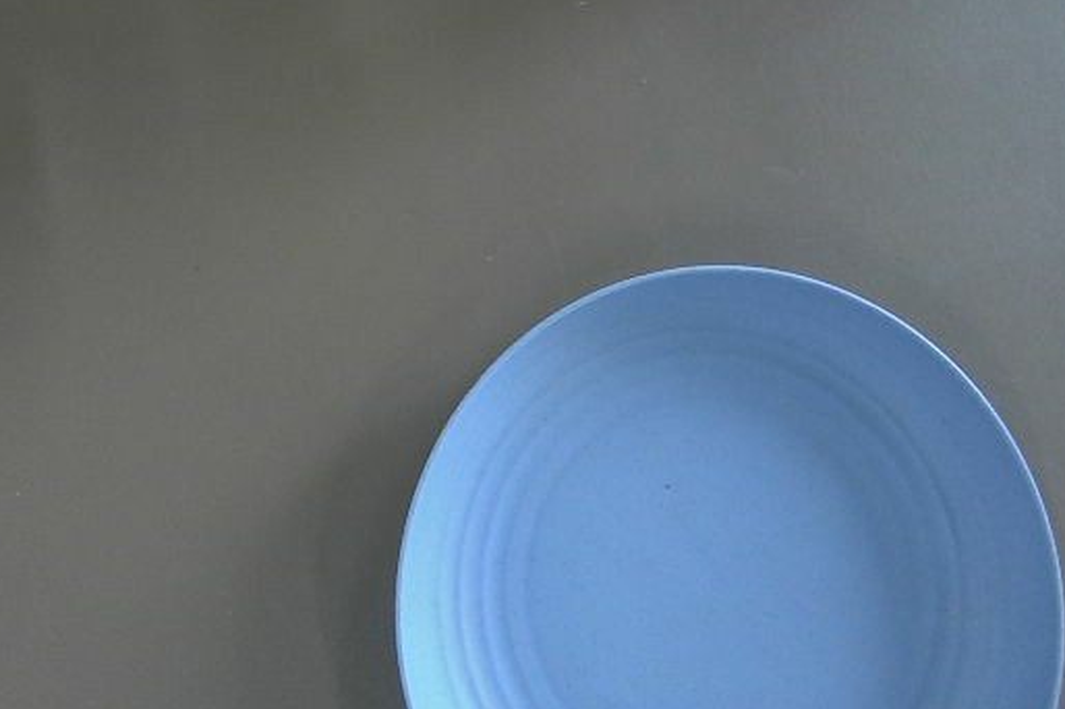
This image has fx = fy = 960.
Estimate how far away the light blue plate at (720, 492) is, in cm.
33.2
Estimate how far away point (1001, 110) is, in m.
0.382
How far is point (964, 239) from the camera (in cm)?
37.2
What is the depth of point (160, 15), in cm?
36.9
